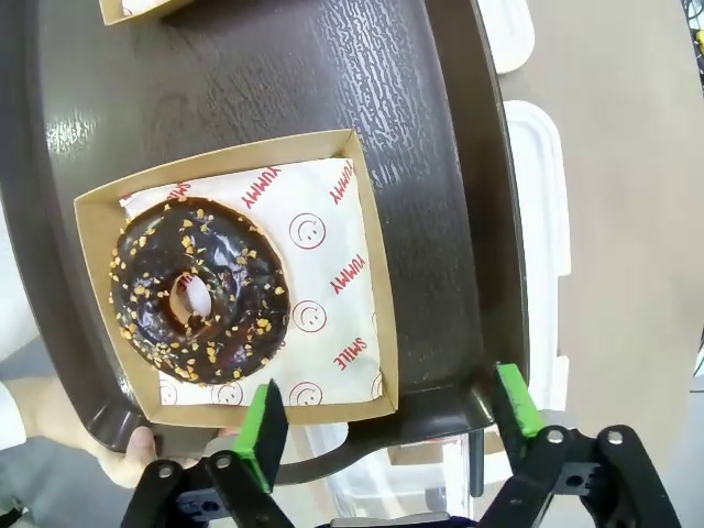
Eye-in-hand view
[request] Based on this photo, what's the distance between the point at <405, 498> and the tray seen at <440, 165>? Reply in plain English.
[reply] The Euclidean distance from the point at <405, 498> to the tray seen at <440, 165> measures 46 cm.
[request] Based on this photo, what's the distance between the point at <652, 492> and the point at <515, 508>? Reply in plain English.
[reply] The Euclidean distance from the point at <652, 492> to the point at <515, 508> measures 4 cm.
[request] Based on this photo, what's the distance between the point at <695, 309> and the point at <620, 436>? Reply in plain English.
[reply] The Euclidean distance from the point at <695, 309> to the point at <620, 436> measures 50 cm.
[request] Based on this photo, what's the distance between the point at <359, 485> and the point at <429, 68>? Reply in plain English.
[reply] The Euclidean distance from the point at <359, 485> to the point at <429, 68> measures 50 cm.
